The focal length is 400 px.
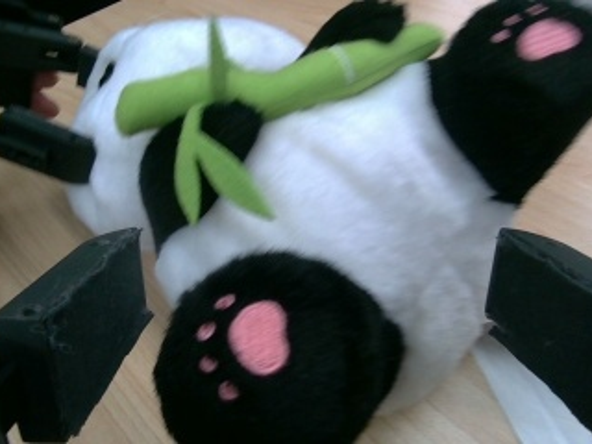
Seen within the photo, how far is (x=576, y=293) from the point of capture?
0.226 ft

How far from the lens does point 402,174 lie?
0.121m

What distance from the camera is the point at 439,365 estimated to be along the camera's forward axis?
0.136 m

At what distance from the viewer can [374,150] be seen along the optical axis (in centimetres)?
12.2

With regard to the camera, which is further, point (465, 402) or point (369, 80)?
point (465, 402)

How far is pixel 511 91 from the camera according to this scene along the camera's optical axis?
0.346ft

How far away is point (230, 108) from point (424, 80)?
2.51 inches

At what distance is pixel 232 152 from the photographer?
127mm

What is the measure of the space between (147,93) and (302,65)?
0.170 ft

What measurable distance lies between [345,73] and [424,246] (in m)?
0.061

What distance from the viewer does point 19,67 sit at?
0.211 m

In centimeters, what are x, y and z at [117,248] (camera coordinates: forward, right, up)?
(7.6, -3.4, -0.5)

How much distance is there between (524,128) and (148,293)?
188 millimetres

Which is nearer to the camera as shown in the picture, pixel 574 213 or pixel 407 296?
pixel 407 296

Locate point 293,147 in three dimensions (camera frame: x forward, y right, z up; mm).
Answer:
(126, -1, 23)

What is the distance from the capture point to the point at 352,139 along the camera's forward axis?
4.86 inches

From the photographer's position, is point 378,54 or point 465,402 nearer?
point 378,54
